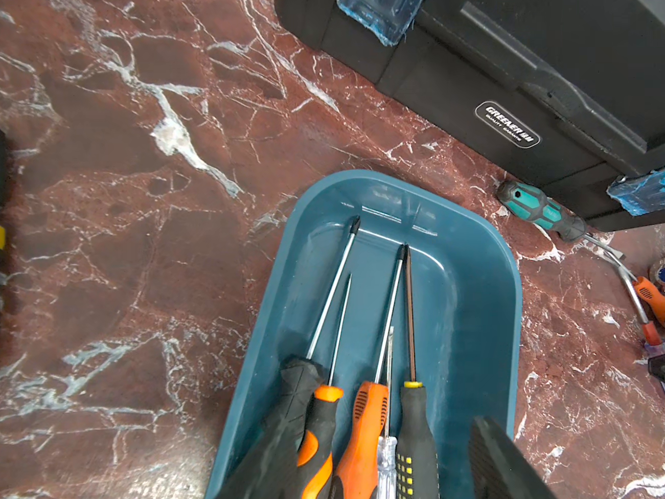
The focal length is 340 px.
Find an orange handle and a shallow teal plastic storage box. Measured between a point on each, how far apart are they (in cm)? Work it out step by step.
Orange handle: at (357, 476), depth ≈ 21.0 cm
Shallow teal plastic storage box: at (466, 274), depth ≈ 27.7 cm
Offset in the image plane ≈ 13.7 cm
Depth offset = 27.7 - 21.0 = 6.7 cm
Distance = √(offset in the image plane² + depth offset²) = √(13.7² + 6.7²) = 15.3 cm
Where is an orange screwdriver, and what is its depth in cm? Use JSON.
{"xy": [313, 476], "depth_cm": 20.2}
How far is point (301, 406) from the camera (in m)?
0.21
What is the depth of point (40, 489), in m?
0.17
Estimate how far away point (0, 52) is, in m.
0.20
